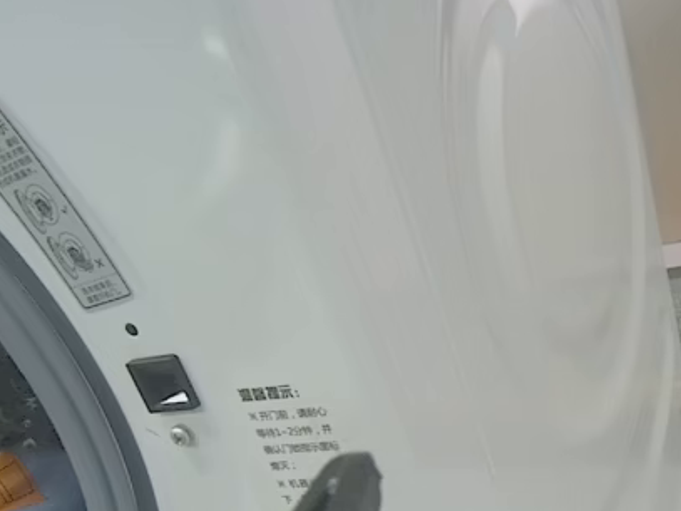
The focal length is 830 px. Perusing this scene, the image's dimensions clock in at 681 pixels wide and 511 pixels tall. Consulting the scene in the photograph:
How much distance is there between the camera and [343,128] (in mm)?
266

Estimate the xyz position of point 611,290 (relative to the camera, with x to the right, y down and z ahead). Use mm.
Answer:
(167, 20, 497)

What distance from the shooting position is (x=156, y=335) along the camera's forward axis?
319 millimetres

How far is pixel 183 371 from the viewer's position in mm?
320

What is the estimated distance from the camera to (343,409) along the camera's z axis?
27.0 cm

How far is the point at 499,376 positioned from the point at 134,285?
141 millimetres

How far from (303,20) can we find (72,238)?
120 mm

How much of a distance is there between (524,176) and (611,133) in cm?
18.1

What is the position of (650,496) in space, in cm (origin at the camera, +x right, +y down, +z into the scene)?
(20.8, 16.4, 52.5)

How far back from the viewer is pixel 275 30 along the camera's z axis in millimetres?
246

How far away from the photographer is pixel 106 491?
0.365m

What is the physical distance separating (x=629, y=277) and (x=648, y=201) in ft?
0.376

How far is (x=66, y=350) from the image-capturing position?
0.343m

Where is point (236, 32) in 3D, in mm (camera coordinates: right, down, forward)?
(-26, -59, 240)

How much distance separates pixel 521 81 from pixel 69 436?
251 millimetres

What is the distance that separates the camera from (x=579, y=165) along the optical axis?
0.467m

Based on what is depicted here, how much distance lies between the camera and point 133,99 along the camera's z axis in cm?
26.1
